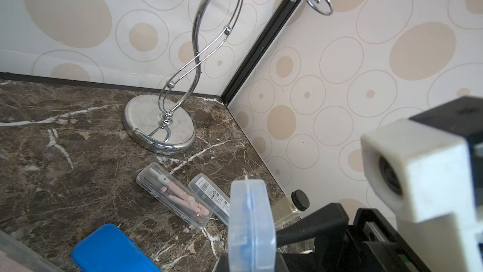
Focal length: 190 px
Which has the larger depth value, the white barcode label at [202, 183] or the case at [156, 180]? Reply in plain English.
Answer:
Depth comparison of the white barcode label at [202, 183] and the case at [156, 180]: the farther is the white barcode label.
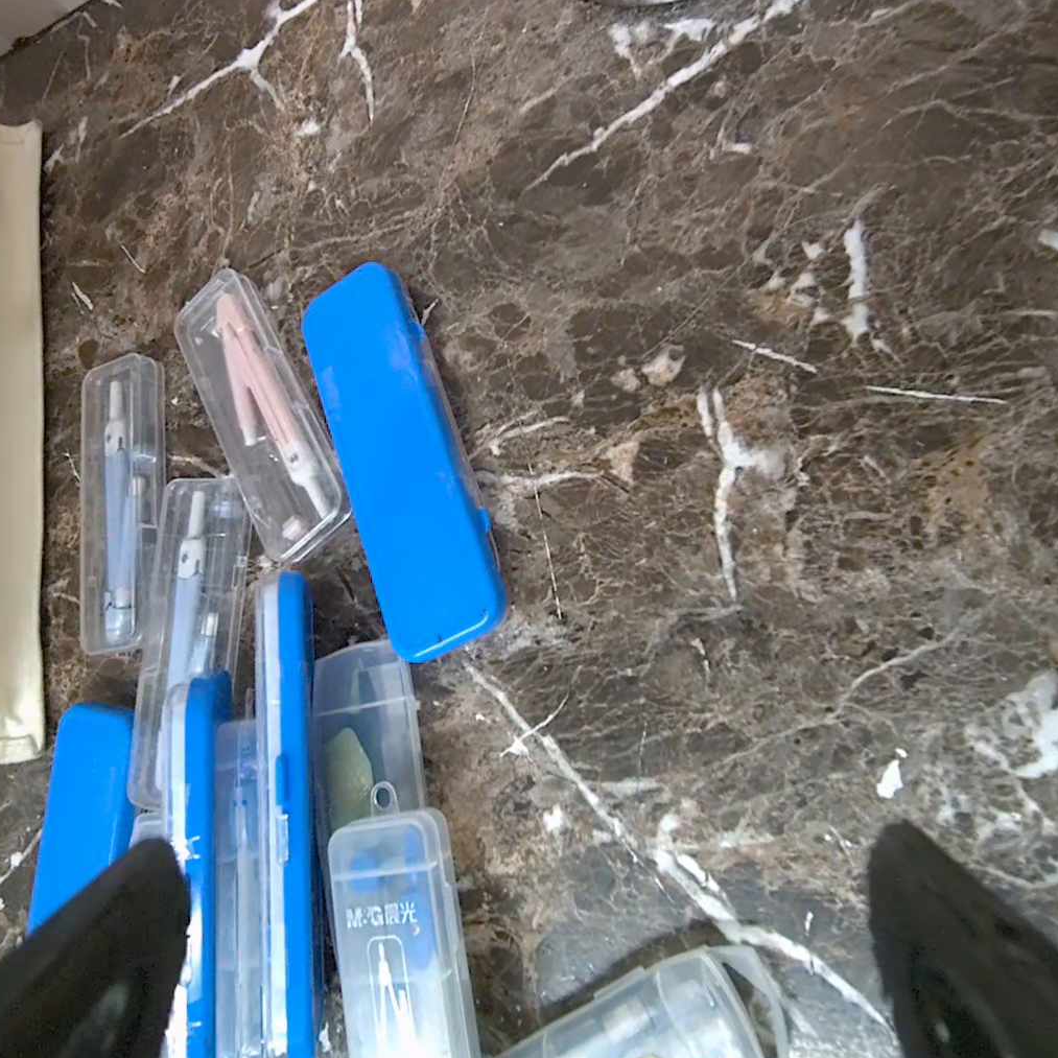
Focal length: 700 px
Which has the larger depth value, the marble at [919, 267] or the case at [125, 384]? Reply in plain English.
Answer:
Depth comparison of the marble at [919, 267] and the case at [125, 384]: the farther is the case.
